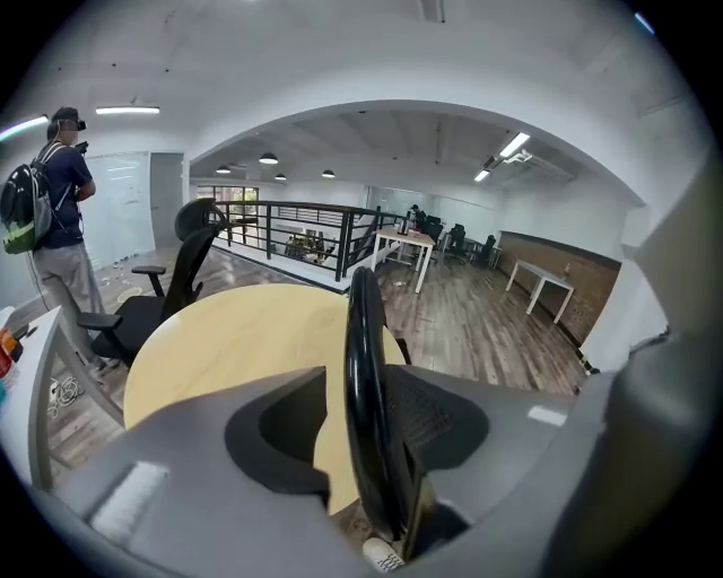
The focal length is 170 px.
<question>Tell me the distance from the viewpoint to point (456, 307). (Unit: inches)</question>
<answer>83.8 in</answer>
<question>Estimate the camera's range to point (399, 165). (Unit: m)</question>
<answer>5.287 m</answer>
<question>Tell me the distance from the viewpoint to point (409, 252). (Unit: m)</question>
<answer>4.755 m</answer>
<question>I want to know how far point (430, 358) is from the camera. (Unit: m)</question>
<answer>1.264 m</answer>
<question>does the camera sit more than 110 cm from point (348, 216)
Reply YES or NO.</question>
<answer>YES</answer>
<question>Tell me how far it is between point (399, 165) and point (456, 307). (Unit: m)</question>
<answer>5.625 m</answer>
